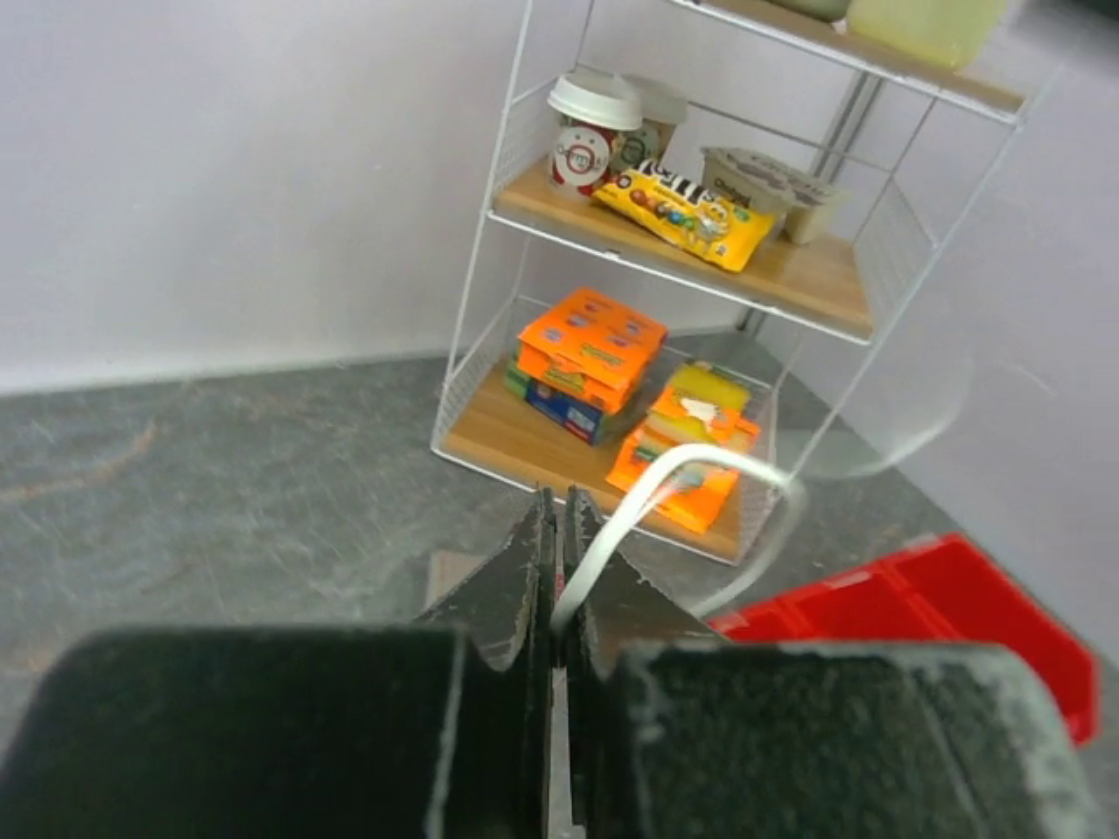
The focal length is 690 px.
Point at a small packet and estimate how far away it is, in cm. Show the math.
Position in the image: (686, 214)
Opposite edges: (618, 180), (756, 247)
Size in pixels = √((756 - 618)² + (247 - 180)²) = 153 px
True size ≈ 11.5 cm
Distance = focal length · true size / size in pixels = 690 · 11.5 / 153 = 51.9 cm
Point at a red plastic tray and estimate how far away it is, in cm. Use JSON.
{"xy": [941, 589], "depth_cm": 61.7}
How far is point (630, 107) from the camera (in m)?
0.494
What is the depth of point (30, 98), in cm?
47.5
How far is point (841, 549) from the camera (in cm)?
68.4
